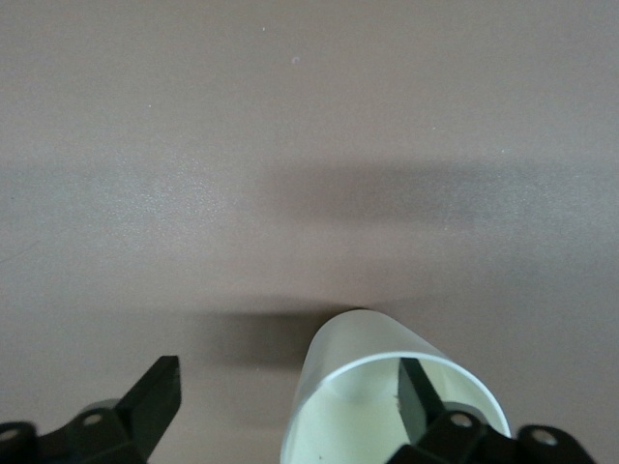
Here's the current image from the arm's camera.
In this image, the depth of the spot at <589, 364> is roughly 0.209 m.
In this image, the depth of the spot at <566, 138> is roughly 0.196 m.
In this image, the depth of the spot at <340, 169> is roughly 0.195 m.
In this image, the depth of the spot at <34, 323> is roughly 0.199 m.
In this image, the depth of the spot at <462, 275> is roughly 0.202 m.
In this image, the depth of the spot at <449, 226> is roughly 0.199 m.
